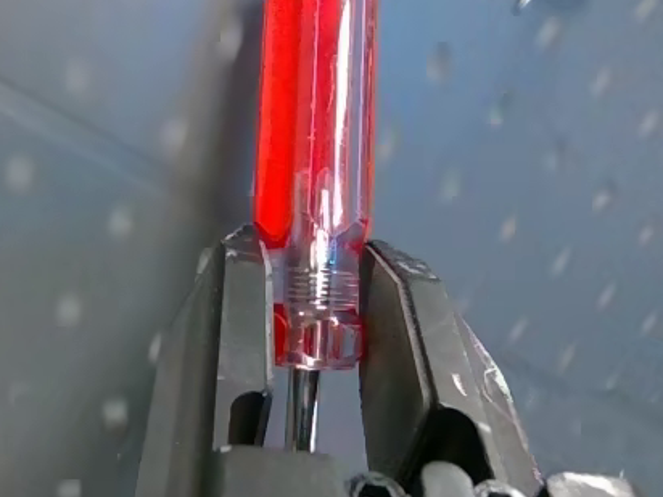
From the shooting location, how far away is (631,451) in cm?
23.8

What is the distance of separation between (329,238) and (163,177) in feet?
0.17

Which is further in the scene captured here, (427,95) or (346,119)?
(427,95)

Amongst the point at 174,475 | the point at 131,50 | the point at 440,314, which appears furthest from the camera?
the point at 131,50

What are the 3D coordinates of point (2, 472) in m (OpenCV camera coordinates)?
(-0.082, 0.056, 0.151)

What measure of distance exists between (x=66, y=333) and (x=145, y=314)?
0.02 metres

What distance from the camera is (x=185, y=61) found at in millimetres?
144

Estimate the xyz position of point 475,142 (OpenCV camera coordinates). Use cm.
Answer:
(4.0, -3.0, 18.0)

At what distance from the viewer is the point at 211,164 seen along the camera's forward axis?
0.15 meters

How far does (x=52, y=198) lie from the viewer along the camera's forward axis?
139 mm

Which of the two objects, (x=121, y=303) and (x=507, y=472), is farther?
(x=121, y=303)

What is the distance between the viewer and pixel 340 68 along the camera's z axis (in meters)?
0.12

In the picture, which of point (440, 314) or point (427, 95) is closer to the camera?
point (440, 314)

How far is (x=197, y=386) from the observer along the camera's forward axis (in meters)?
0.08

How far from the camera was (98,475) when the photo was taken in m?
0.16

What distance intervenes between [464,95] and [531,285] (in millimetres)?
63

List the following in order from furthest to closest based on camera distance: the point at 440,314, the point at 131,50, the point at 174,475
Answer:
the point at 131,50 > the point at 440,314 > the point at 174,475

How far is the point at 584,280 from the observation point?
0.21m

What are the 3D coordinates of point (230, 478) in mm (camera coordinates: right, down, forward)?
(-10, 22, 61)

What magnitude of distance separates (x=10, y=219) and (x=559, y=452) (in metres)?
0.19

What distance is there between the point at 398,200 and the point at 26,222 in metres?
0.10

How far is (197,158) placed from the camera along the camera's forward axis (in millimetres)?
150
